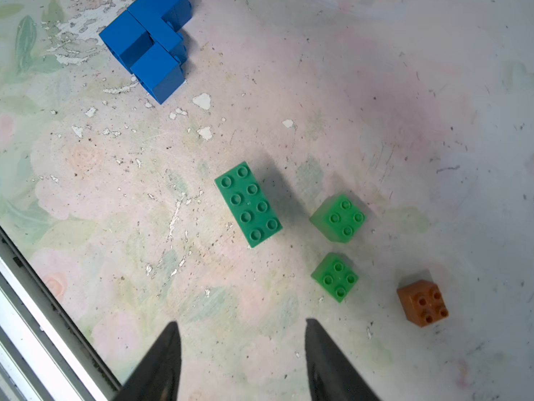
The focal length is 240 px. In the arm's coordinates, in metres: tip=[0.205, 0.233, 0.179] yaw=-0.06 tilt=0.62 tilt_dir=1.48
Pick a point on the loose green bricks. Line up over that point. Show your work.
Loose green bricks: at (248, 204)
Spot straight below the gripper: (234, 267)
Error right in the image ≈ 0.012 m
Error up in the image ≈ 0.057 m
Image right, in the arm's axes = (cos(yaw), sin(yaw)) = (cos(-0.06), sin(-0.06)) = (0.998, -0.060)
Image up, in the arm's axes = (-sin(yaw), cos(yaw)) = (0.060, 0.998)
Move = error right × image right + error up × image up = 0.012 × (0.998, -0.060) + 0.057 × (0.060, 0.998) = (0.015, 0.056) m
New position = tip + move = (0.205, 0.233) + (0.015, 0.056) = (0.220, 0.289) m
Distance to move = √(0.015² + 0.056²) = 0.058 m
Lined up before moving (within 0.02 m)? 0.058 ≥ 0.02, so no
